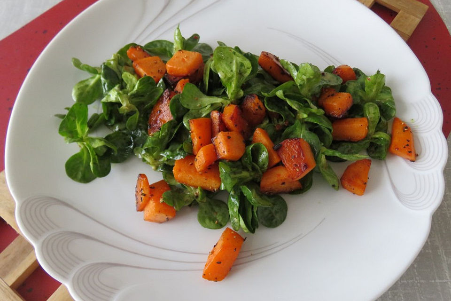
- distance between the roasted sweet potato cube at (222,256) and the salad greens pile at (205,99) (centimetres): 10
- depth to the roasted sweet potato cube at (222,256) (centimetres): 34
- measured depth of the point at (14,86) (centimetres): 46
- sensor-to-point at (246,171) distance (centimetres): 35
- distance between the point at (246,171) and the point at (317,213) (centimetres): 5
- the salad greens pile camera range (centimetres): 37
